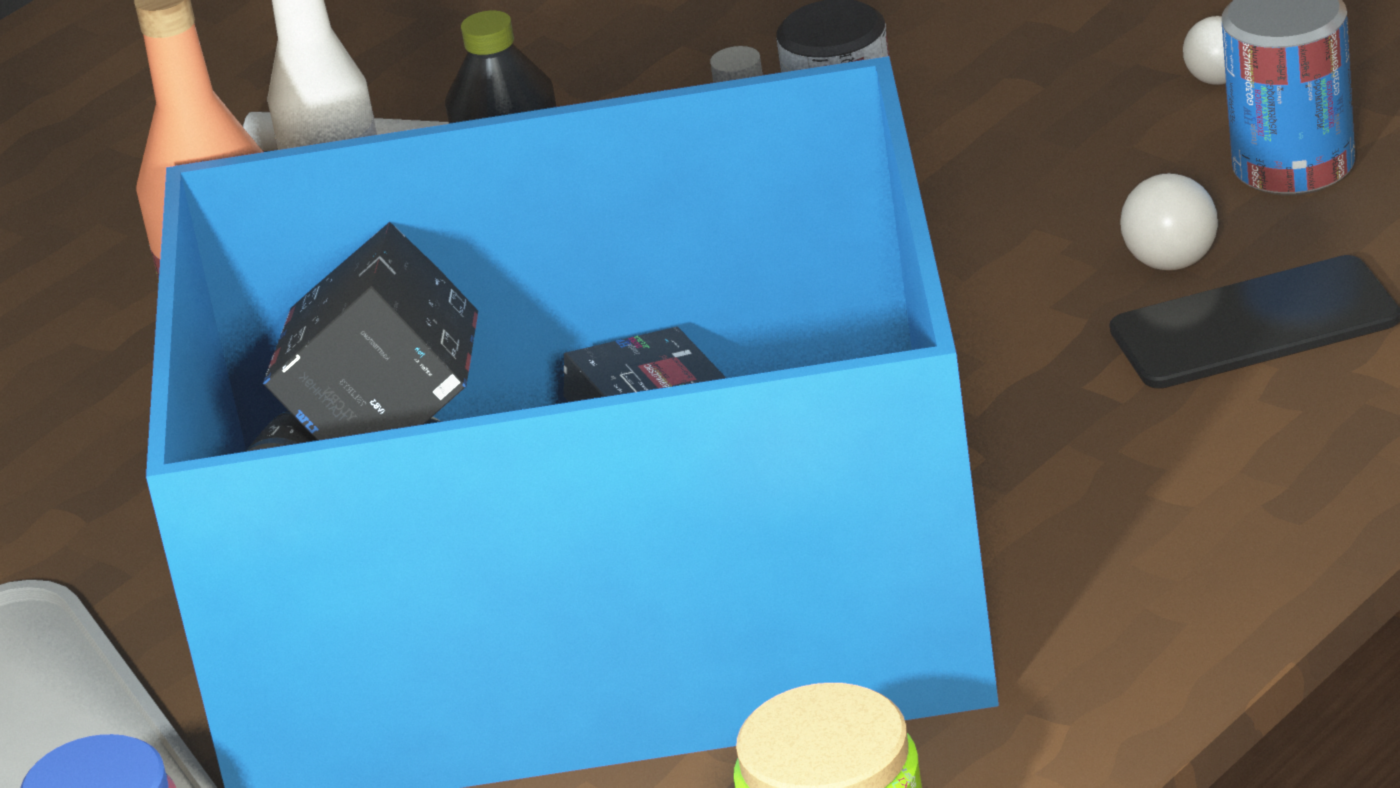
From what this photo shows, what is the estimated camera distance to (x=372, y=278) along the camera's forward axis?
7.229 ft

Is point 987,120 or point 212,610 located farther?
point 987,120

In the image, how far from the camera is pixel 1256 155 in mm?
2557

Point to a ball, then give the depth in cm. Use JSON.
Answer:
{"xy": [1169, 222], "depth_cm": 247.9}

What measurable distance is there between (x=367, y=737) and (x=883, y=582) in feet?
0.907

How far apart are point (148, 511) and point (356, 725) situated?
1.071ft

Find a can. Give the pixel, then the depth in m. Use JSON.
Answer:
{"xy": [1288, 93], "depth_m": 2.523}

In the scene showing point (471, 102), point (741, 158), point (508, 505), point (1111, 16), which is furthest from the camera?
point (1111, 16)

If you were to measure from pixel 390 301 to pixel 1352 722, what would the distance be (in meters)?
1.319

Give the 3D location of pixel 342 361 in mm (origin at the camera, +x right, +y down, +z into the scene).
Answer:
(-184, -17, 2190)

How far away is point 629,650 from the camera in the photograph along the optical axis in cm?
216.2

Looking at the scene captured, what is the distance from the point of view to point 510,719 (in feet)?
7.154

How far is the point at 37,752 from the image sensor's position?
2271 millimetres

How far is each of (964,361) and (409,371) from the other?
1.340ft

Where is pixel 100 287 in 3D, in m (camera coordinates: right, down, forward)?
(-0.375, -0.067, 2.665)

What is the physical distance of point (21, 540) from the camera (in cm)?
244.4

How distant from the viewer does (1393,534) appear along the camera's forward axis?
89.54 inches

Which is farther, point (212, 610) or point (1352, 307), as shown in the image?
point (1352, 307)

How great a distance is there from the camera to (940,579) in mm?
2151
